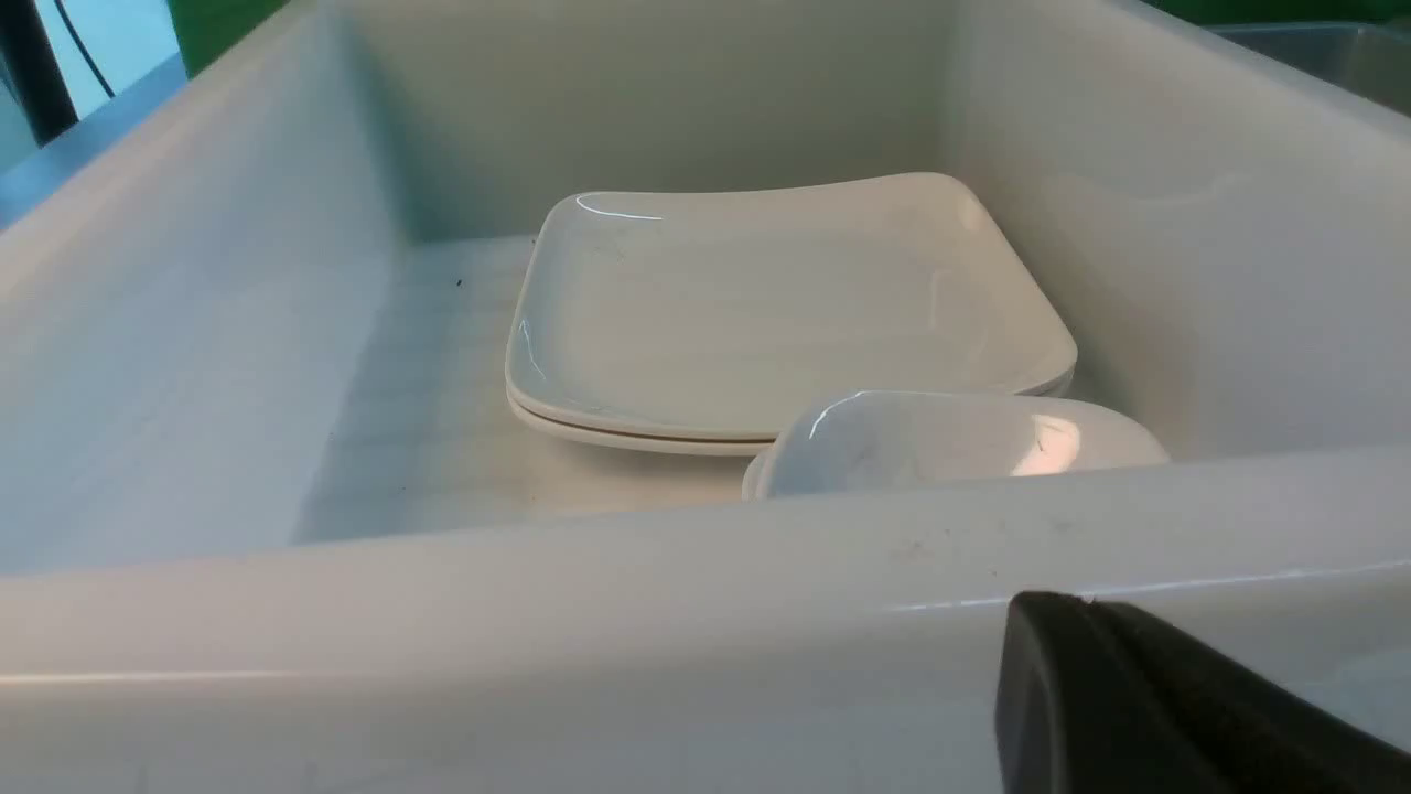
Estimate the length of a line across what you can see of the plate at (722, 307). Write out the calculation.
Real size: about 23.4 cm
Edge pixels: (513, 327), (1042, 294)
Apparent size = sqrt((1042 - 513)^2 + (327 - 294)^2) = 530 px
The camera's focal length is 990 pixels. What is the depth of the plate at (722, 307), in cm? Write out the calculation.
Distance = focal length * real size / apparent size = 990 * 23.4 / 530 = 43.7 cm
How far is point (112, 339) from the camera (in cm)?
28.6
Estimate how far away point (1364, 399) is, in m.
0.286
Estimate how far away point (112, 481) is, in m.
0.278
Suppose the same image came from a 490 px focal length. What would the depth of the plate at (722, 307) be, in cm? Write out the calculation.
Distance = focal length * real size / apparent size = 490 * 23.4 / 530 = 21.6 cm
